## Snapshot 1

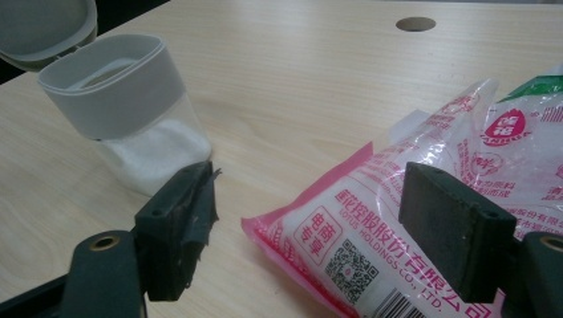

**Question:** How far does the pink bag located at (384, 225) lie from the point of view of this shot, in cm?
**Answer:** 12.7 cm

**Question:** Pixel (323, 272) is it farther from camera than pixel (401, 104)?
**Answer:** No

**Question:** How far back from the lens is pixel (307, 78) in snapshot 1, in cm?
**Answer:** 32.9 cm

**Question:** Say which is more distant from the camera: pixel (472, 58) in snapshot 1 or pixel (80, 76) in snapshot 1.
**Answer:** Pixel (472, 58) in snapshot 1

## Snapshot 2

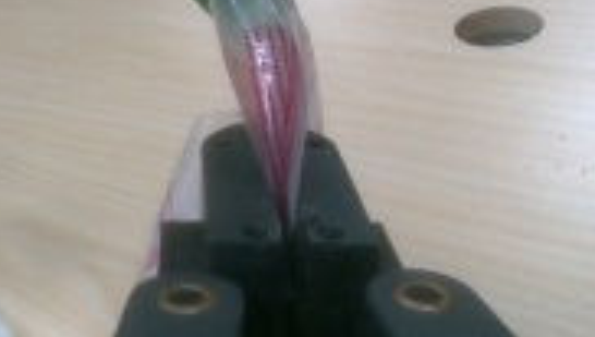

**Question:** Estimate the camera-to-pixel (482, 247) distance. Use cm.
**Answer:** 30.8 cm

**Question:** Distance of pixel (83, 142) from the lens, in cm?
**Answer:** 42.2 cm

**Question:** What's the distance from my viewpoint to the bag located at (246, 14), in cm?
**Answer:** 10.9 cm

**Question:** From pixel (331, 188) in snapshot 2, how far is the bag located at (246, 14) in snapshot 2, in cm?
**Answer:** 3.3 cm

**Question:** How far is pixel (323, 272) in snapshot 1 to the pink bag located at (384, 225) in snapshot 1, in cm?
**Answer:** 3.9 cm

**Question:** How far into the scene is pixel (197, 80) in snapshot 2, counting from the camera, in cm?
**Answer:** 45.8 cm

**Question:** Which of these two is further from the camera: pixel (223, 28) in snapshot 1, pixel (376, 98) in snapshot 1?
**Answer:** Pixel (223, 28) in snapshot 1

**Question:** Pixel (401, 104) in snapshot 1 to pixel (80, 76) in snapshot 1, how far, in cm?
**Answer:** 26.9 cm

